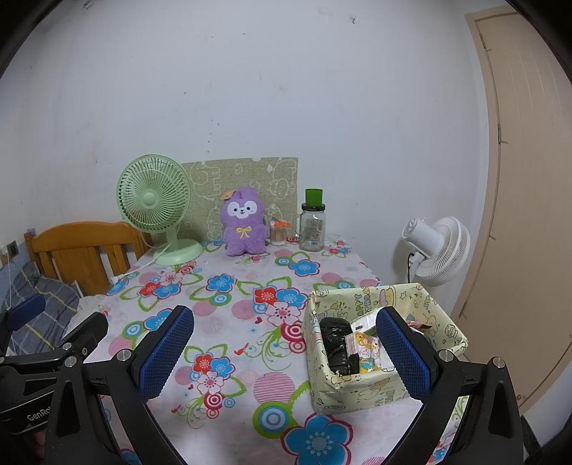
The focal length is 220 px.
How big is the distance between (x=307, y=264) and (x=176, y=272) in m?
0.366

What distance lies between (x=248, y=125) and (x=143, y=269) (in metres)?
0.563

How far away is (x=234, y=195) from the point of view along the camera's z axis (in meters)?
0.688

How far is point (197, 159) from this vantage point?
0.663 meters

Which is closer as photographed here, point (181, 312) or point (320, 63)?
point (181, 312)

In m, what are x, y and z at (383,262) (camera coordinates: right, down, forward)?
(0.433, 0.074, 0.898)

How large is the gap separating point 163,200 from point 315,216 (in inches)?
16.77

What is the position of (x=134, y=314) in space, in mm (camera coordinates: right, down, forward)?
(-324, 149, 379)

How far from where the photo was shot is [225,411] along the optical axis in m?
0.219

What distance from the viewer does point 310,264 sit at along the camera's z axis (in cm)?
60.0

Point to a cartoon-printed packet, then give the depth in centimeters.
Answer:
(365, 352), 23.1 centimeters

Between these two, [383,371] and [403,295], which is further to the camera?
[403,295]

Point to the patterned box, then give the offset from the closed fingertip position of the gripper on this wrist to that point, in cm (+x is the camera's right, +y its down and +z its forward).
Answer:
(440,322), offset (22.1, 7.4, 11.3)

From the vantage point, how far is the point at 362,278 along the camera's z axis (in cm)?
52.5

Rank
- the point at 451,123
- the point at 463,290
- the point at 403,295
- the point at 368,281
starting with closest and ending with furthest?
the point at 403,295 < the point at 368,281 < the point at 451,123 < the point at 463,290

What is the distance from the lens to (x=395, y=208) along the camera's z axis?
81.1 centimetres

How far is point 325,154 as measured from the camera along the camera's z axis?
70.7 centimetres

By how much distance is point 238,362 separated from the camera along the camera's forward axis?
0.991 feet

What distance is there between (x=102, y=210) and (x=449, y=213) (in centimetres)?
155.9
